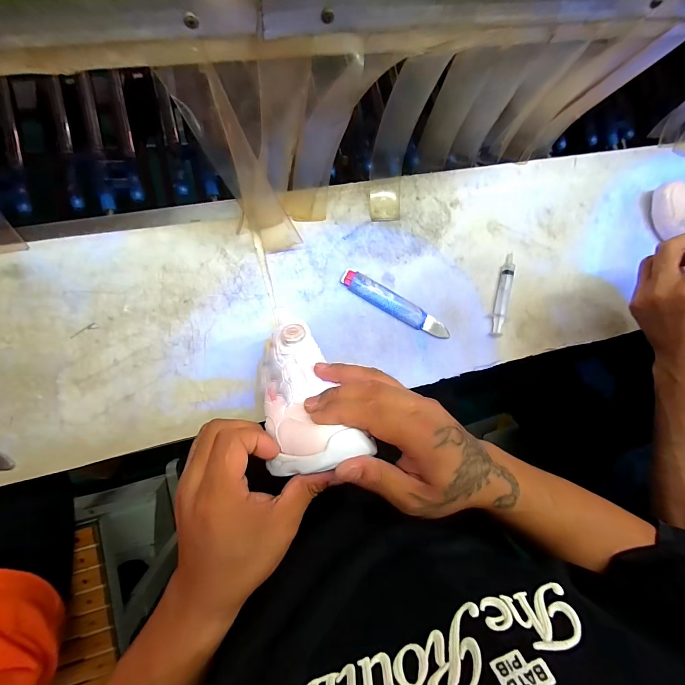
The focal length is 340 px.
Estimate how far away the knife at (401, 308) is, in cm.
46.6
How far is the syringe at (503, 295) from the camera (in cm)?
49.4
